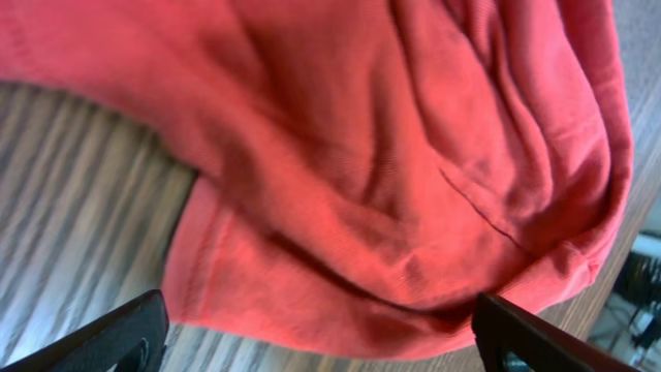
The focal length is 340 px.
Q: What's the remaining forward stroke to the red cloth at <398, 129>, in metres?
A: 0.050
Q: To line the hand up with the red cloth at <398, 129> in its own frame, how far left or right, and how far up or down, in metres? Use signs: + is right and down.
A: [0.026, -0.038]
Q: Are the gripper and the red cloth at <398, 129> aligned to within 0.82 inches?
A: No
